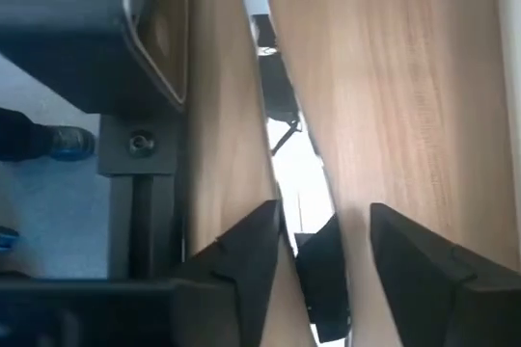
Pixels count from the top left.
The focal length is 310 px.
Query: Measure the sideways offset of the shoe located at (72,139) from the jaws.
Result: left 8.3cm
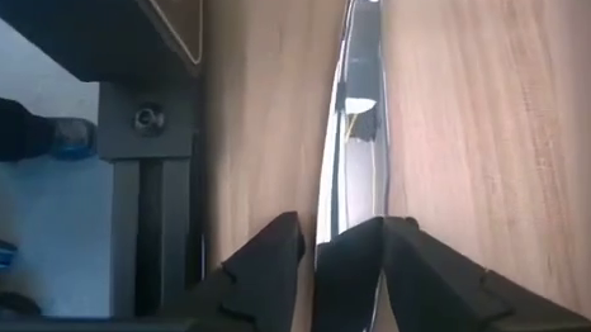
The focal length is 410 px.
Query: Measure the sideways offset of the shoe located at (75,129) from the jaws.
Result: left 6.9cm
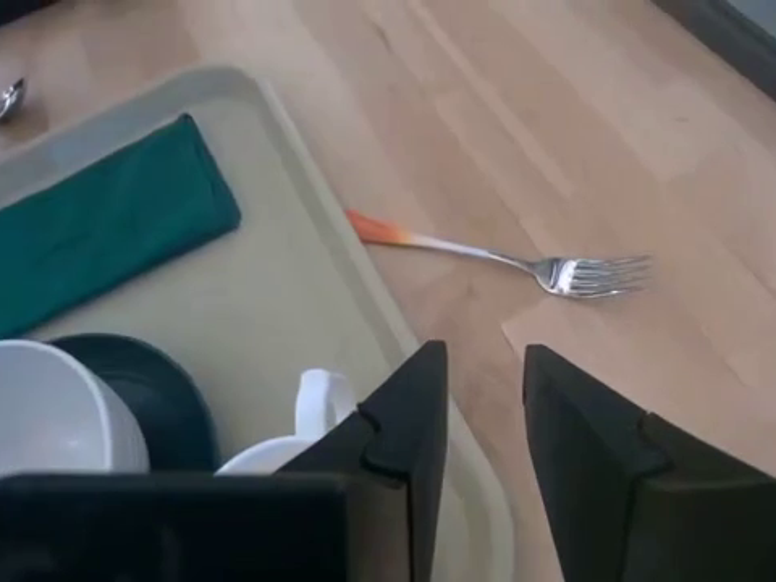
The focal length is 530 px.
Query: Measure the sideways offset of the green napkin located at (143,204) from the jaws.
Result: left 22.8cm
